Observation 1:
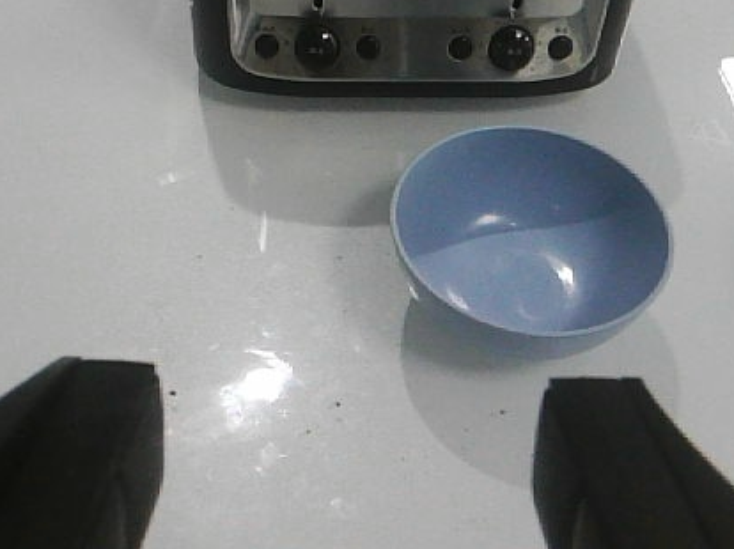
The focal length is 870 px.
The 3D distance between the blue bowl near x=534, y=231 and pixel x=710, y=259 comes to 3.8 in.
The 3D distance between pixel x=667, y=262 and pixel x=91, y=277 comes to 11.3 in.
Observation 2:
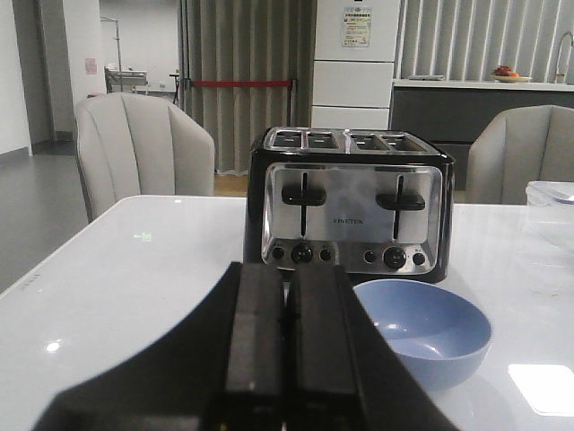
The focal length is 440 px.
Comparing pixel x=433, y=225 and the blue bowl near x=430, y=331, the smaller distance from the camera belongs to the blue bowl near x=430, y=331.
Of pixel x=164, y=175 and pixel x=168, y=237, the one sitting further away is pixel x=164, y=175.
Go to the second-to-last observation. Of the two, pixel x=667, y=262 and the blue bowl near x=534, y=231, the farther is the blue bowl near x=534, y=231.
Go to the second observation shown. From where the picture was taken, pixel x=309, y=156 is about 20.5 in away.
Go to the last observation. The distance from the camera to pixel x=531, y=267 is 25.5 in.
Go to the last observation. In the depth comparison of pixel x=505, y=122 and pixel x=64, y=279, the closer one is pixel x=64, y=279.
